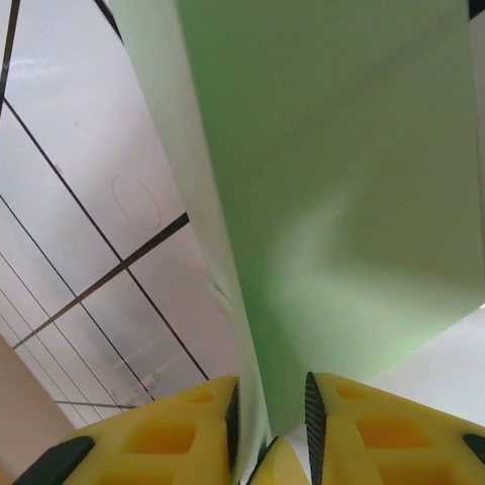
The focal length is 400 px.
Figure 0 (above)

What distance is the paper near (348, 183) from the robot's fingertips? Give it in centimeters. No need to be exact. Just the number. 5
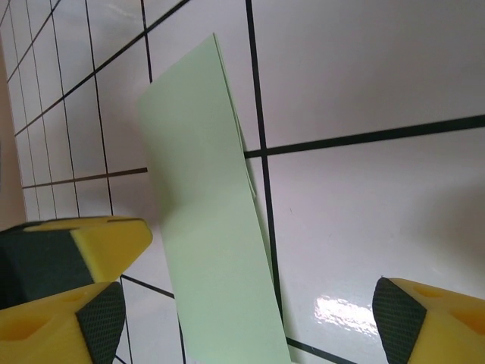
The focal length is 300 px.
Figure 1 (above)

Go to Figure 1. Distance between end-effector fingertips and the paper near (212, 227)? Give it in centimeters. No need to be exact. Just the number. 10
